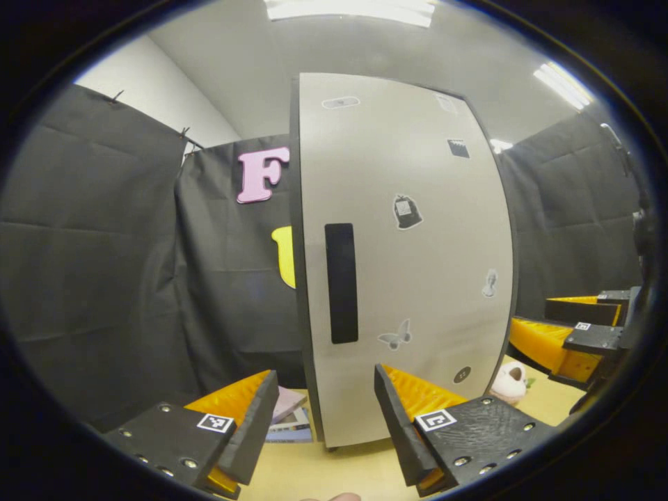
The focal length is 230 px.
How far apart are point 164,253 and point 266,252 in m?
0.494

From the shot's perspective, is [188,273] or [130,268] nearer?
[130,268]

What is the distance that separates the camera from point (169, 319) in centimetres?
76.0

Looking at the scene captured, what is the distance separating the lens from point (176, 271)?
855mm

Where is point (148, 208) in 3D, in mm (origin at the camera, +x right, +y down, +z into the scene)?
(-808, -218, 711)

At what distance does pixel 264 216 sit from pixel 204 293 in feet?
1.621

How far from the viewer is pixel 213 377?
835 millimetres

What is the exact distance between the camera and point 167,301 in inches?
30.50

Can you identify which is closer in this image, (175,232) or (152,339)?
(152,339)

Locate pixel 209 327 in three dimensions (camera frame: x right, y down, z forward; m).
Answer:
(-0.581, 0.410, 0.867)

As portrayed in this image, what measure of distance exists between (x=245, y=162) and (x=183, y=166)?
374 millimetres

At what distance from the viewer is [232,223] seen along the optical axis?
94.2 centimetres

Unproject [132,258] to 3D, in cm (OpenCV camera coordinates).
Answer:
(-79.6, 3.1, 61.4)

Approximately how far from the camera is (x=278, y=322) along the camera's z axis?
2.970ft

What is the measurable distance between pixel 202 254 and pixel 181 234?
0.590 feet

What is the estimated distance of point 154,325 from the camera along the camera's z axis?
2.176 feet

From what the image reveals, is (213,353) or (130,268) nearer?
(130,268)

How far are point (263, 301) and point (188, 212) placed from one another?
618mm

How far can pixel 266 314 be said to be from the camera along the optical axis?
90.7 cm

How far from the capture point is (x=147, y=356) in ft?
1.867

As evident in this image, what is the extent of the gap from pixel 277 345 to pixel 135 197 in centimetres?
97.8
